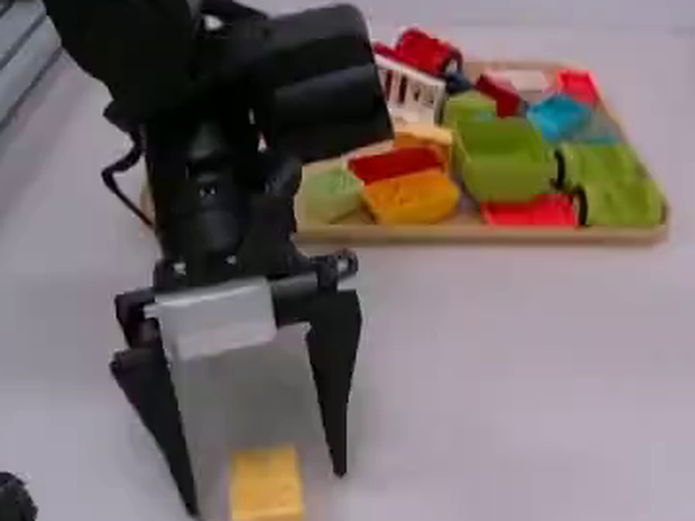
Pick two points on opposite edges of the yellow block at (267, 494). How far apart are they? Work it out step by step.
Actual size ≈ 3.1 cm
Opposite edges: (231, 494), (301, 494)
Size in pixels = 301 - 231 = 70 px
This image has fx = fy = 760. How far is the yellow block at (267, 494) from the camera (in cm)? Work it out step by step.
Depth = focal length × actual size / size in pixels = 760 × 3.1 / 70 = 33.7 cm
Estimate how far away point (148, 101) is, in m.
0.33
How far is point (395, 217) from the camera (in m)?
0.51
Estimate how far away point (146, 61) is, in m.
0.32
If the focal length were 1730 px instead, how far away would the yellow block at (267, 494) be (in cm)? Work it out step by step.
Depth = focal length × actual size / size in pixels = 1730 × 3.1 / 70 = 76.6 cm
